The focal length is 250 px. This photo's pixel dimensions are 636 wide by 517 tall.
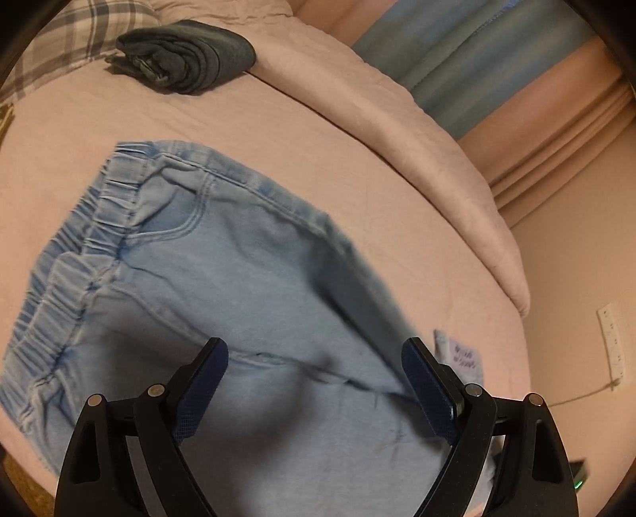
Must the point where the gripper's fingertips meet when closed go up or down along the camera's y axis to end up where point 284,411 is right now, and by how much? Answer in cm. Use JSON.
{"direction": "down", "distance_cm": 6.7}

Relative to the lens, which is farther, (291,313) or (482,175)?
(482,175)

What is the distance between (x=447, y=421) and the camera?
0.197ft

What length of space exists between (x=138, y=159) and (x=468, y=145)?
1.462 m

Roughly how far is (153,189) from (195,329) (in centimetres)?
10.9

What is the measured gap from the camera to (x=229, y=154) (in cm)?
25.2

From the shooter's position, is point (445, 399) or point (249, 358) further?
point (249, 358)

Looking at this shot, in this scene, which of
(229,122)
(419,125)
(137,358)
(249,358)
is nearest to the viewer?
(137,358)

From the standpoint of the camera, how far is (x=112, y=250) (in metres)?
0.128

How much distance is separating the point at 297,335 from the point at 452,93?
1.332 m

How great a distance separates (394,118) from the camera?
482 mm

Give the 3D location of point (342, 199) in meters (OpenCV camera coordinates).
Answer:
(0.036, -0.100, 0.331)

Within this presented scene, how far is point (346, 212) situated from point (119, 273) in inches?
10.69

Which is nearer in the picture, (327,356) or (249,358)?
(249,358)

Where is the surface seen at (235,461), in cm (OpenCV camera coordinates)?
(-5.4, 12.6, 12.0)

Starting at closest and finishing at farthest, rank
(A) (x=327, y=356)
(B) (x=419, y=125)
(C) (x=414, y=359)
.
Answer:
(C) (x=414, y=359), (A) (x=327, y=356), (B) (x=419, y=125)

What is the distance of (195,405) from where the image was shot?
70mm

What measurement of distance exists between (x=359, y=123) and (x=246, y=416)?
52.7 cm

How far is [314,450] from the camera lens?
151mm

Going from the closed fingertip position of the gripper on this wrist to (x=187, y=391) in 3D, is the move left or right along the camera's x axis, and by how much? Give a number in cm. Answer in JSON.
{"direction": "left", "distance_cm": 4.3}

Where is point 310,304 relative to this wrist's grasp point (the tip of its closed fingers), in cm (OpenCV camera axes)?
(-0.5, -0.6, 7.5)

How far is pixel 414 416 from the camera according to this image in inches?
8.62

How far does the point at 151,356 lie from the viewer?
0.401ft

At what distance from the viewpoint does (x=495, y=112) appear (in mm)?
823

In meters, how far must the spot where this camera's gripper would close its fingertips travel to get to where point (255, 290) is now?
0.075

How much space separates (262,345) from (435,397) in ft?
0.418

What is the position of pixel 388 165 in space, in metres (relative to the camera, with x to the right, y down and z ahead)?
(0.162, -0.239, 0.501)
